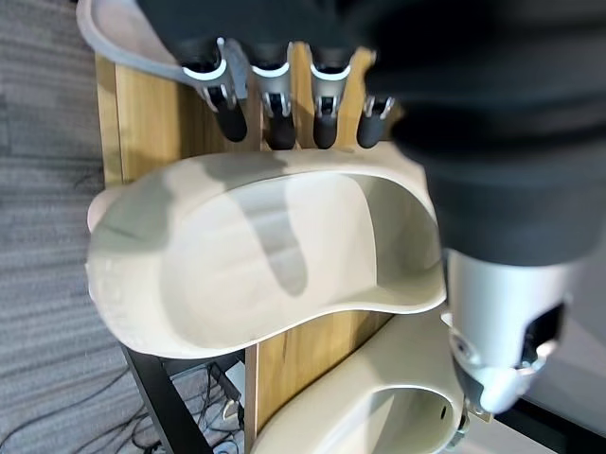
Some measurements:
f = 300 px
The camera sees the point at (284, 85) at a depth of 5 in.
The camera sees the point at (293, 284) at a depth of 7 in.
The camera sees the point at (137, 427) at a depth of 32 in.
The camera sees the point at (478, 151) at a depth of 2 in.
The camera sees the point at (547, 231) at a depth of 2 in.
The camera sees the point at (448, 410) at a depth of 10 in.
